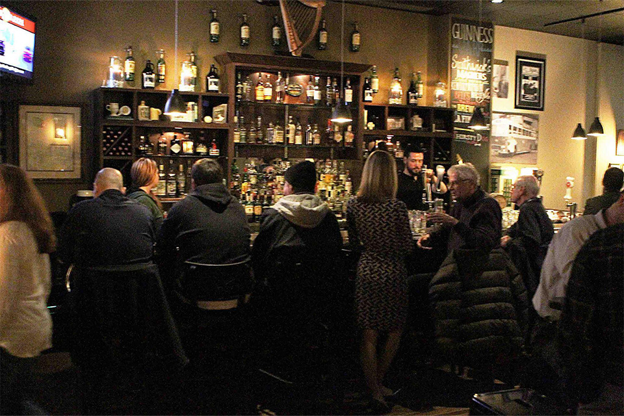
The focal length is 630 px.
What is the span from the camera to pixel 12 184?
109 inches

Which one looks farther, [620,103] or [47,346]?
[620,103]

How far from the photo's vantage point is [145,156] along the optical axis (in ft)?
21.5

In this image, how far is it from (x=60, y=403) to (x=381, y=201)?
226 cm

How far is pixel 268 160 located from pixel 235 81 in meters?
0.98

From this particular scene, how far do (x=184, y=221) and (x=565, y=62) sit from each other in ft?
27.0

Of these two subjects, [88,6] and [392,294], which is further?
[88,6]

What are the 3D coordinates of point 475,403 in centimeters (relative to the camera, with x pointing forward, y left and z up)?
(295, -77, -92)

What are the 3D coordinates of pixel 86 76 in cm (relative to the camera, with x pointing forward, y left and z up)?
(655, 235, 137)

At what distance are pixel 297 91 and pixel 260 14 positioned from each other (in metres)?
1.02

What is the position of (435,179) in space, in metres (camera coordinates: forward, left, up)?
(7.59, -1.49, 0.35)

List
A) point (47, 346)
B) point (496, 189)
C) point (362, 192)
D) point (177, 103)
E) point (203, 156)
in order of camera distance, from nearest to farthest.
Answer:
point (47, 346) < point (362, 192) < point (177, 103) < point (203, 156) < point (496, 189)

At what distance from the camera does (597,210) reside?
5.61m

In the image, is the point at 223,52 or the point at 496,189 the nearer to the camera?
the point at 223,52

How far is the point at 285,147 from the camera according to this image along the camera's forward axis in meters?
7.38

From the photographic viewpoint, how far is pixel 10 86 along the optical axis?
6.18 metres

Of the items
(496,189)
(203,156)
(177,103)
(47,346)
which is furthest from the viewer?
(496,189)

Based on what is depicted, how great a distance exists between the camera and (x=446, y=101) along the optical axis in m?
8.34

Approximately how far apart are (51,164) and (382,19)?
4478 mm

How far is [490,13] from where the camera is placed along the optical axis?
27.9ft

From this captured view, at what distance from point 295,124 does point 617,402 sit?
224 inches

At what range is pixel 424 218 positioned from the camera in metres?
4.51

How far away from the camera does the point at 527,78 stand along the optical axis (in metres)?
9.46
